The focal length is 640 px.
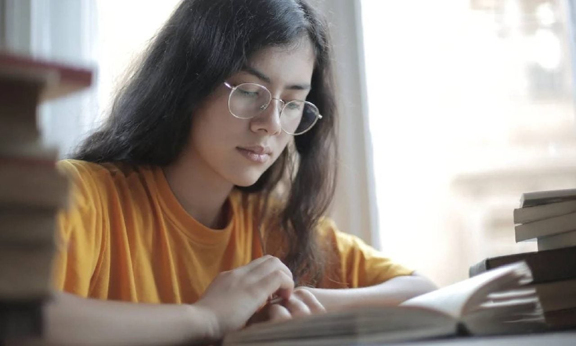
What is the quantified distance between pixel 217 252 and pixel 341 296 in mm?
262

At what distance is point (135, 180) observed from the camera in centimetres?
115

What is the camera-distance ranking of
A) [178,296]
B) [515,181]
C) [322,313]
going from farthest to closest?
1. [515,181]
2. [178,296]
3. [322,313]

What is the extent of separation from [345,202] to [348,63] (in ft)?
1.18

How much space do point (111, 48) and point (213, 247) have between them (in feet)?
2.61

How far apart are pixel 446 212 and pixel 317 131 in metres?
0.47

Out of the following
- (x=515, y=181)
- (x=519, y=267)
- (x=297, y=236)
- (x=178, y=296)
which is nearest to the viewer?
(x=519, y=267)

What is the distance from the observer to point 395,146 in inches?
65.5

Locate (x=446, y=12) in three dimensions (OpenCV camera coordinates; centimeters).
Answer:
(41, -41, 165)

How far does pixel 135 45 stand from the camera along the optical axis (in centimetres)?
171

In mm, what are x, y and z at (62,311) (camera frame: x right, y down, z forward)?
(-218, 134, 618)

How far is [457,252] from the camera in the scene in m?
1.61

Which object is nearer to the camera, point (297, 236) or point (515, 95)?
point (297, 236)

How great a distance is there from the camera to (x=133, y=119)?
1.17m

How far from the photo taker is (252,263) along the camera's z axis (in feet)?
2.95

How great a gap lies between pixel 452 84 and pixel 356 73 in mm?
247

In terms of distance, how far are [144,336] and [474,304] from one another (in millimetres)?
367

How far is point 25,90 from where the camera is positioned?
47cm

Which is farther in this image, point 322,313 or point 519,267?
point 519,267

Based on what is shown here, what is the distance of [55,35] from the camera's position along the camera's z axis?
1.71m

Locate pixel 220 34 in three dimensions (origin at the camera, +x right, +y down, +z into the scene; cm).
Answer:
(-12, -24, 110)

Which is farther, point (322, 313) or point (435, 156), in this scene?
point (435, 156)

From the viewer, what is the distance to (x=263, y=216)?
1.31 m
